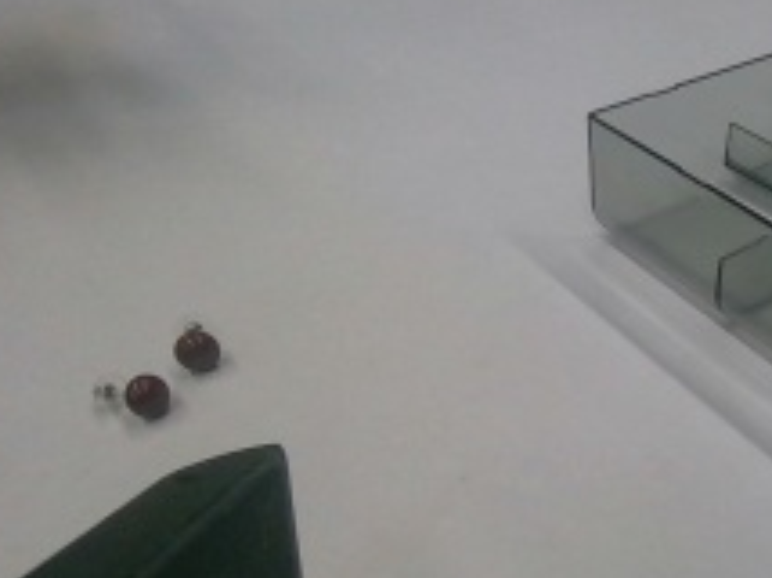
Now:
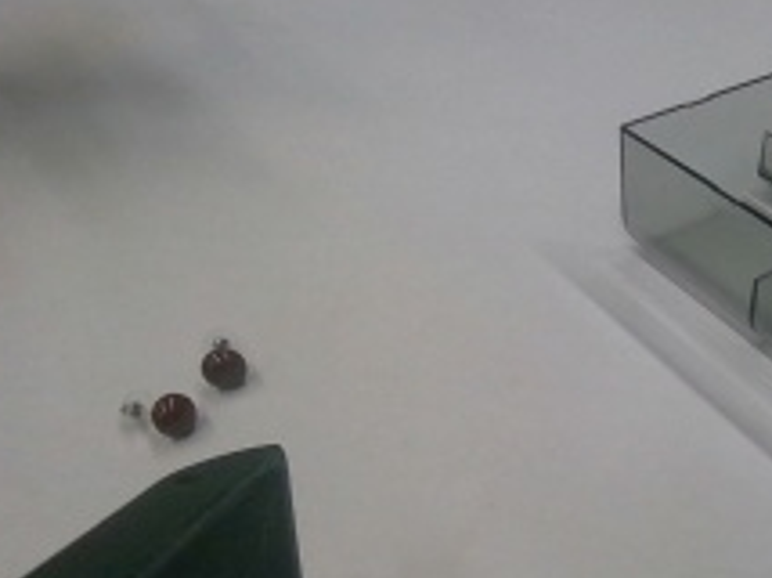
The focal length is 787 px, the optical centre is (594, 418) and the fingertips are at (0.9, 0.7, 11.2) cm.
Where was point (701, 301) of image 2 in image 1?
[669, 285]
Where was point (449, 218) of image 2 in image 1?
[421, 208]
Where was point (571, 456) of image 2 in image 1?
[543, 432]
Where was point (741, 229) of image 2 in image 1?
[708, 214]
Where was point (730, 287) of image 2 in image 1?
[697, 270]
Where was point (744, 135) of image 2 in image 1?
[710, 126]
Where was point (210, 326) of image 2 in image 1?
[184, 311]
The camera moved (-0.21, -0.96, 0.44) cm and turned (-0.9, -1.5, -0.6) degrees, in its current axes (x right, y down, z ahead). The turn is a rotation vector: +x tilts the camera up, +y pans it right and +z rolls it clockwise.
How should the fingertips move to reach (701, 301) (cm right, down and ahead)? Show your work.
In image 1: (669, 285)
Lens distortion: small
Corrected for the turn = (669, 285) rotated by (0.9, 1.5, 0.6) degrees = (692, 273)
Parallax in y = 273 - 301 = -28 px
Pixels from centre = 273 - 418 = -145 px
Depth = (focal length * move down - pixels from centre * move ahead) / parallax = (787 * (-0.96) - (-145) * 0.44) / (-28) = (-755.52 - (-63.8)) / (-28) = -691.72 / (-28) = 24.7 cm
Right of the camera = (x - centre x) * depth / focal length = (701 - 594) * 24.7 / 787 = 3.4 cm
Down from the camera = (y - centre y) * depth / focal length = (301 - 418) * 24.7 / 787 = -3.7 cm
Offset = (right, down, depth) - fingertips = (3.4, -3.7, 24.7) - (0.9, 0.7, 11.2) = (2.5, -4.4, 13.5) cm
Between the fingers? no
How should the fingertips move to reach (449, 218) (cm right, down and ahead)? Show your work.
In image 1: (421, 208)
Lens distortion: small
Corrected for the turn = (421, 208) rotated by (0.9, 1.5, 0.6) degrees = (444, 194)
Parallax in y = 194 - 218 = -24 px
Pixels from centre = 194 - 418 = -224 px
Depth = (focal length * move down - pixels from centre * move ahead) / parallax = (787 * (-0.96) - (-224) * 0.44) / (-24) = (-755.52 - (-98.56)) / (-24) = -656.96 / (-24) = 27.4 cm
Right of the camera = (x - centre x) * depth / focal length = (449 - 594) * 27.4 / 787 = -5.0 cm
Down from the camera = (y - centre y) * depth / focal length = (218 - 418) * 27.4 / 787 = -7.0 cm
Offset = (right, down, depth) - fingertips = (-5.0, -7.0, 27.4) - (0.9, 0.7, 11.2) = (-5.9, -7.7, 16.2) cm
Between the fingers? no
